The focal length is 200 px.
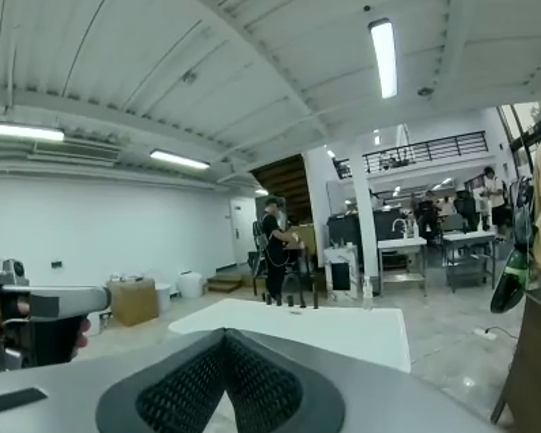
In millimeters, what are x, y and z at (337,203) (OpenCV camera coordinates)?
(1567, -306, 4805)

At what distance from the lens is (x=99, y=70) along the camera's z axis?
1291mm

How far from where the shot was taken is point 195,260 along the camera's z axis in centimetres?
446.9

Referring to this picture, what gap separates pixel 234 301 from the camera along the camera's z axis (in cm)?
179.7

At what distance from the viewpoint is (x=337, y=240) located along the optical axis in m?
3.65

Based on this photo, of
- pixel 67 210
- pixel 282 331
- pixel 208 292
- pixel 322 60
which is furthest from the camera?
pixel 208 292

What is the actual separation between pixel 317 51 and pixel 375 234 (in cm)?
271.8

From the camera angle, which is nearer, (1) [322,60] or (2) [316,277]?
(1) [322,60]

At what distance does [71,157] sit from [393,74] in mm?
4131

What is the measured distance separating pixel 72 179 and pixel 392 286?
5.70m

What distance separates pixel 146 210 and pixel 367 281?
12.898 ft

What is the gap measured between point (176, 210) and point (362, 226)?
3.72 metres

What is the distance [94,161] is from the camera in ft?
7.87

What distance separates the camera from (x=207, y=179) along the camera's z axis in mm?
4895

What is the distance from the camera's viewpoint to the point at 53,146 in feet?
5.54

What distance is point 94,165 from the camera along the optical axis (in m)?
2.48

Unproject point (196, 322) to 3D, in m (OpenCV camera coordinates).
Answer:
(-0.542, 0.804, 1.368)

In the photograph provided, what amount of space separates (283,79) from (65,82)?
2208 millimetres

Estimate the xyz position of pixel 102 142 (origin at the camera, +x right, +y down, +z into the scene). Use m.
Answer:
(-2.404, -1.158, 2.325)

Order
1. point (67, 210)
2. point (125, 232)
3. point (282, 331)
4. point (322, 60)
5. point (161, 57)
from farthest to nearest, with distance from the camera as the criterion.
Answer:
1. point (125, 232)
2. point (67, 210)
3. point (322, 60)
4. point (161, 57)
5. point (282, 331)

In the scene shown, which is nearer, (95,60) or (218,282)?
(95,60)

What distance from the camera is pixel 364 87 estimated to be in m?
2.49

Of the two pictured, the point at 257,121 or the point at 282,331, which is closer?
the point at 282,331
